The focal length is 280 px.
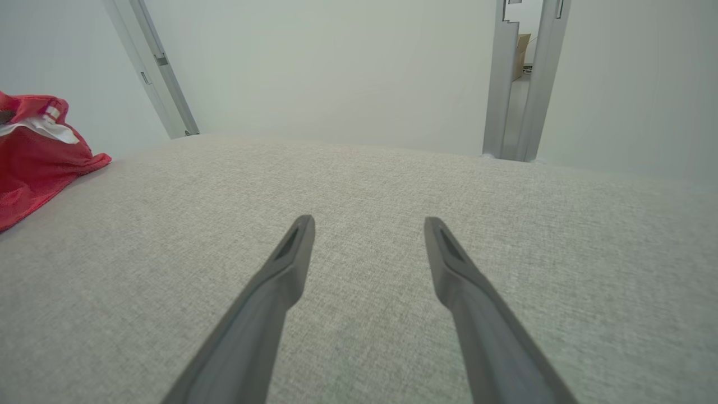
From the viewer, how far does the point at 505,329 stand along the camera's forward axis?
6.3cm

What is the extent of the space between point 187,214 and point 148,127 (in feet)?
2.653

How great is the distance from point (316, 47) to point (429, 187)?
0.539 metres

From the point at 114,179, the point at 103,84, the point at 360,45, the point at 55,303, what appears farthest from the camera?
the point at 103,84

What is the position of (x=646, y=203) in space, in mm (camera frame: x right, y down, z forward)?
(193, 2, 177)

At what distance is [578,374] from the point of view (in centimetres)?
9.6

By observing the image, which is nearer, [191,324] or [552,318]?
[552,318]

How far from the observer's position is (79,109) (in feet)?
2.247

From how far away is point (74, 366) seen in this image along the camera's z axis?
12.9 cm

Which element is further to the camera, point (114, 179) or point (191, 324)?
point (114, 179)

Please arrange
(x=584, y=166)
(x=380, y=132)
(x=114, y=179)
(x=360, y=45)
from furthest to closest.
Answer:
(x=380, y=132)
(x=360, y=45)
(x=584, y=166)
(x=114, y=179)

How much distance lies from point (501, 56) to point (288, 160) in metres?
0.407

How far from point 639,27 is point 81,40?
3.765 ft

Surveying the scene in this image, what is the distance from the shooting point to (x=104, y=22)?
699 millimetres

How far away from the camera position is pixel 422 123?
588mm

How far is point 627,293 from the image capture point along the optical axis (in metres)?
0.121

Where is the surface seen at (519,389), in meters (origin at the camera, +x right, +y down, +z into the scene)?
(0.032, 0.037, 0.053)

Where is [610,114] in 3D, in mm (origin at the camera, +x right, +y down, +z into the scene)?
(398, -136, 421)

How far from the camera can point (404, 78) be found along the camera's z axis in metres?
0.557

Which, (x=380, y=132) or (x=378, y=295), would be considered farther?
(x=380, y=132)

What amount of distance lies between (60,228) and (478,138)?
62.2 cm

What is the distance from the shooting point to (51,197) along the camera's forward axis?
1.087ft

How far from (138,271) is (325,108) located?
585 millimetres
